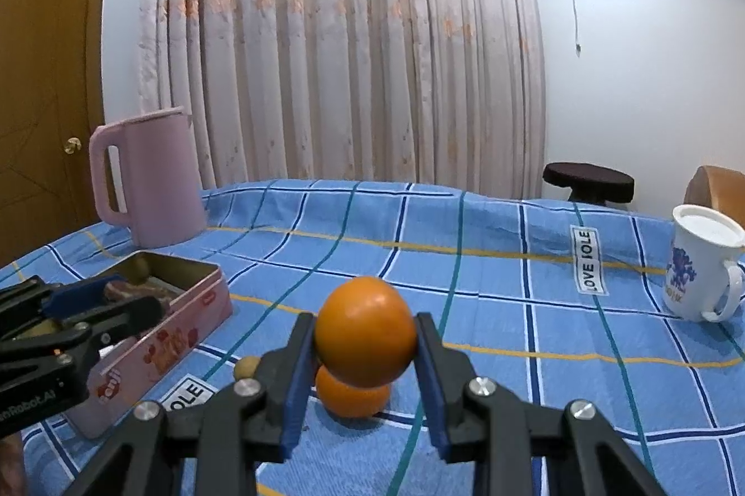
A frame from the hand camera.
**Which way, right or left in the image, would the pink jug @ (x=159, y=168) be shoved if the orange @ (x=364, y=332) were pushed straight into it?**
Left

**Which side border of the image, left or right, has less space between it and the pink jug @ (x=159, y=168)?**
Left

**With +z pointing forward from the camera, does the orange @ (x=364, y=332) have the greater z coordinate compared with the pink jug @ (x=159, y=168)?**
No

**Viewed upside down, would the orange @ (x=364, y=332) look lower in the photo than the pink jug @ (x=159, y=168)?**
No

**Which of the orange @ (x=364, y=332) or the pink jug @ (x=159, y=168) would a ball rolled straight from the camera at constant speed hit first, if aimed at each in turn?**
The orange

